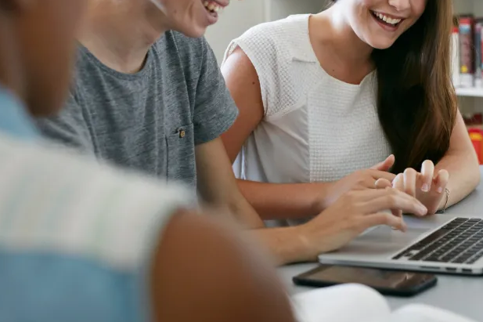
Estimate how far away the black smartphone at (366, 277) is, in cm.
119.7
